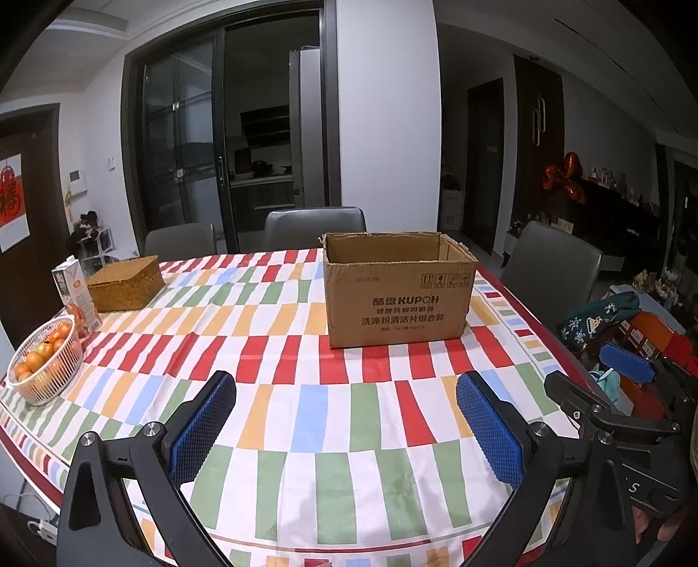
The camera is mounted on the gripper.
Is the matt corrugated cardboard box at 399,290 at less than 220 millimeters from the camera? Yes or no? no
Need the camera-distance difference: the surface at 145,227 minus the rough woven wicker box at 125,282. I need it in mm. around 1094 millimeters
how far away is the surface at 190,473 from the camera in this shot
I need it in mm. around 63 millimeters
